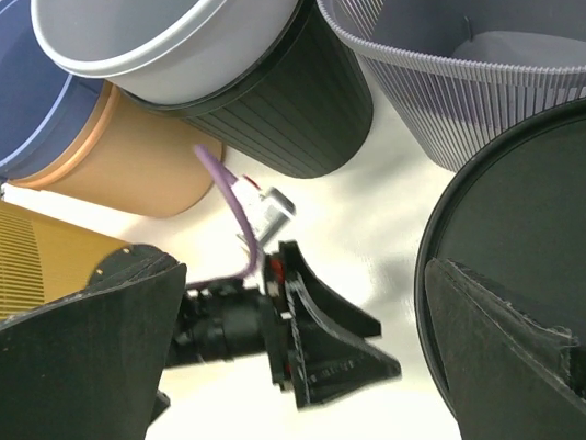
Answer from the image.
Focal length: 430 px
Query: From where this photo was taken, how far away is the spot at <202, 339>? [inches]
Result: roughly 13.2 inches
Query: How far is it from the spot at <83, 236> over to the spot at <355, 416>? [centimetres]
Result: roughly 43.3 centimetres
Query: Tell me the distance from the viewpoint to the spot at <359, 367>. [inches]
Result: roughly 12.9 inches
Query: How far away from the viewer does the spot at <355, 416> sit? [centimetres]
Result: roughly 51.0 centimetres
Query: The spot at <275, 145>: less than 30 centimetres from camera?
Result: no
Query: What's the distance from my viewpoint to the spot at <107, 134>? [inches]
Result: roughly 19.3 inches
